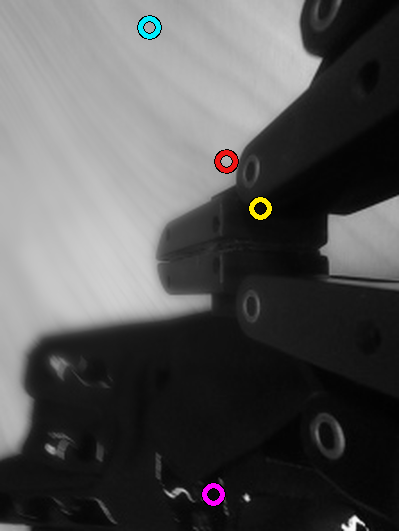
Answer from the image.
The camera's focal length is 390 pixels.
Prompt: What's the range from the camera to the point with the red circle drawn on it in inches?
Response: 7 inches.

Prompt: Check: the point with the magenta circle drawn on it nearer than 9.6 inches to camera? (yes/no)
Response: Yes.

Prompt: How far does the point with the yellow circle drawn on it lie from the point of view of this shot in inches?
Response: 3 inches.

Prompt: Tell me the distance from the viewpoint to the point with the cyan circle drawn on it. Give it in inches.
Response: 7 inches.

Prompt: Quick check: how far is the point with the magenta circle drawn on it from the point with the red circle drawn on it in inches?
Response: 5 inches.

